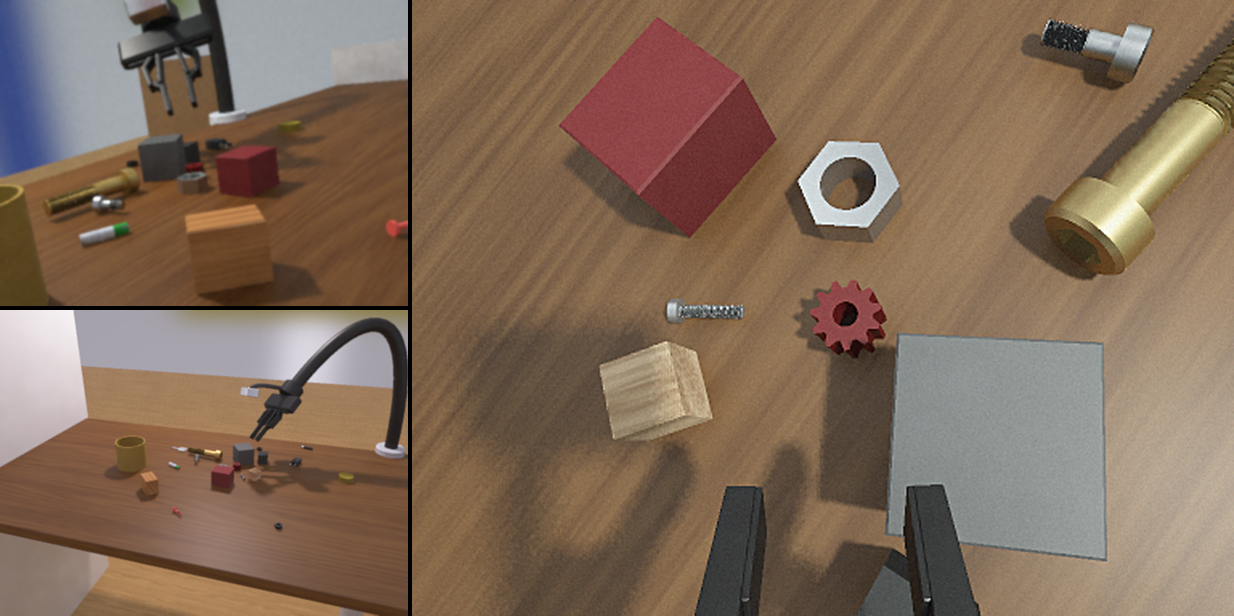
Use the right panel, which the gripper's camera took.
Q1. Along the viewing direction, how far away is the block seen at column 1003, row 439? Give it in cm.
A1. 15.0 centimetres.

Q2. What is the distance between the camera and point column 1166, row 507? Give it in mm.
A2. 185 millimetres.

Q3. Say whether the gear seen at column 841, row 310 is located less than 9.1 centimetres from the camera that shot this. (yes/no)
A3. No.

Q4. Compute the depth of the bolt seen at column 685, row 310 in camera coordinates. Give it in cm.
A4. 22.6 centimetres.

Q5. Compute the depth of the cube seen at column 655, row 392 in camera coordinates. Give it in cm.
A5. 19.9 centimetres.

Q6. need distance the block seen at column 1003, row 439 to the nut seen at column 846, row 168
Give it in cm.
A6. 11.8 centimetres.

